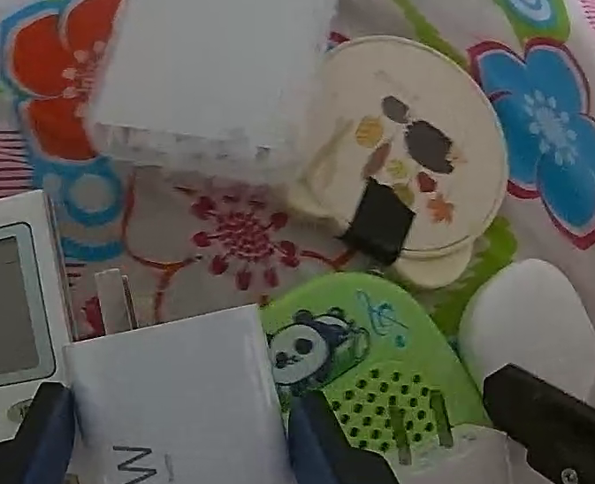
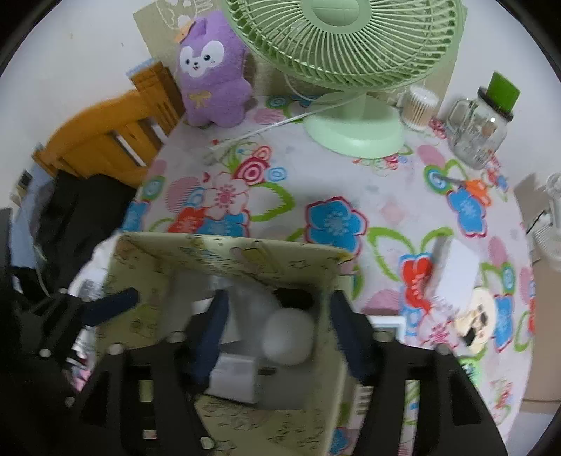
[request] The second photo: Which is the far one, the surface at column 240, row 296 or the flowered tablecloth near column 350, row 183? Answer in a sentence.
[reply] Between the surface at column 240, row 296 and the flowered tablecloth near column 350, row 183, the one lying at greater depth is the flowered tablecloth near column 350, row 183.
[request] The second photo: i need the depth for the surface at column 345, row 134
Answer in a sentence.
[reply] Along the camera's viewing axis, the surface at column 345, row 134 is 28.0 cm out.
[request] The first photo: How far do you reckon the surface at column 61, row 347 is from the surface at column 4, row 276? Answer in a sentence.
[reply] The distance of the surface at column 61, row 347 from the surface at column 4, row 276 is about 2.3 cm.
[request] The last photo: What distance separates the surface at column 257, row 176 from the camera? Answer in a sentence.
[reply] Along the camera's viewing axis, the surface at column 257, row 176 is 28.6 cm out.
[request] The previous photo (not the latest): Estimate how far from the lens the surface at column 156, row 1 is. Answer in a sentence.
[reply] The surface at column 156, row 1 lies at roughly 13.5 cm from the camera.
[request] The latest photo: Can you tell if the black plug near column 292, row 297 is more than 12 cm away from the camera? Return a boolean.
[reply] true
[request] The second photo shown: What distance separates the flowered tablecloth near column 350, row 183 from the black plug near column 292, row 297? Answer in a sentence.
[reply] The actual distance between the flowered tablecloth near column 350, row 183 and the black plug near column 292, row 297 is close to 16.6 cm.
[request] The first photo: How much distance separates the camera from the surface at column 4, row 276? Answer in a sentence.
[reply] Looking through the camera, the surface at column 4, row 276 is about 12.1 cm away.
